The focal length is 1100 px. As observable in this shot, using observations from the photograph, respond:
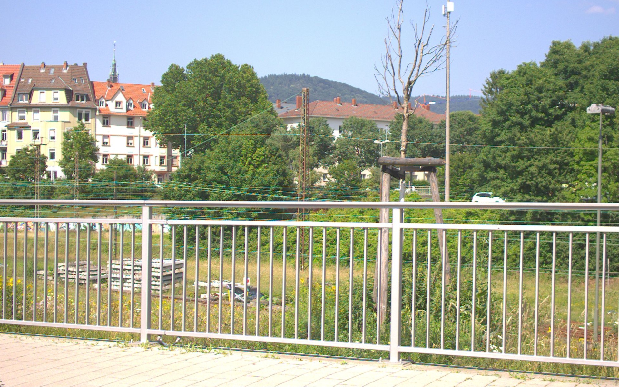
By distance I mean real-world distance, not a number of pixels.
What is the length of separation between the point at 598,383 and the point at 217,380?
288 centimetres

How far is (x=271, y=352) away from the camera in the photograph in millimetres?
10417

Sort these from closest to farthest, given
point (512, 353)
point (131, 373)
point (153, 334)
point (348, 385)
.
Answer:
point (348, 385)
point (131, 373)
point (512, 353)
point (153, 334)

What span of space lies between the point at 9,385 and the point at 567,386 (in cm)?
417

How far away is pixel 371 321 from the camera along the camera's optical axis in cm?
1074

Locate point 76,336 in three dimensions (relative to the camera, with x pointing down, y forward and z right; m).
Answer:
(1.47, 11.10, -2.32)

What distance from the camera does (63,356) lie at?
9.69 meters

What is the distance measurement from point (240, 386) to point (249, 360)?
116cm

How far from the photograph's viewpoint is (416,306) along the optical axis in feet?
35.0

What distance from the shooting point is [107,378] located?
28.3 ft

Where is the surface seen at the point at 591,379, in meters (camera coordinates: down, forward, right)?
(1.51, 8.89, 2.28)

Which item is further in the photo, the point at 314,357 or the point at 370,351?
the point at 314,357

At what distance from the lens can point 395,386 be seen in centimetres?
820

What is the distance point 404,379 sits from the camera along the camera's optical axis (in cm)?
851

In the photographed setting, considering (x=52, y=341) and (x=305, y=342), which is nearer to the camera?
(x=305, y=342)

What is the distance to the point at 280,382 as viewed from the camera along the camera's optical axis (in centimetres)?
832

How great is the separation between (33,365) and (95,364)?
522mm

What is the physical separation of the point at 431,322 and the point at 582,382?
245cm

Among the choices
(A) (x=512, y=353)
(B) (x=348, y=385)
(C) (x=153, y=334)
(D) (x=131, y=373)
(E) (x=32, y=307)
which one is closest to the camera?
(B) (x=348, y=385)

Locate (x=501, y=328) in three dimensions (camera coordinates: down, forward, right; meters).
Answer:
(1.34, 10.78, 1.89)

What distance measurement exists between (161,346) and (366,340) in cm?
195

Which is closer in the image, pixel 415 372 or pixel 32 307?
pixel 415 372

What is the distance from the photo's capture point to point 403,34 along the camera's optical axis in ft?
35.9
